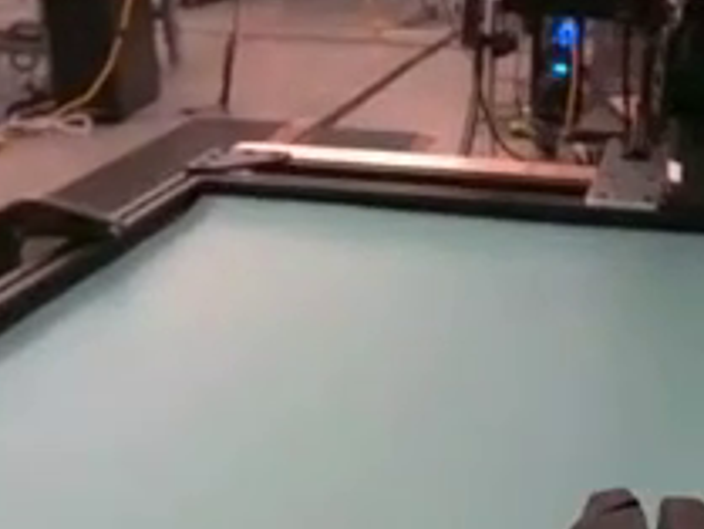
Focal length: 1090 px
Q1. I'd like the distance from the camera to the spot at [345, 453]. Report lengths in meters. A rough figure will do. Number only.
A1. 0.48

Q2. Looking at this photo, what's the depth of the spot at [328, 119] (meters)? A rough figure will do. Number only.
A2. 3.31

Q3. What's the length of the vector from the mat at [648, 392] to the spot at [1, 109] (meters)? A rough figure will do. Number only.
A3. 3.52

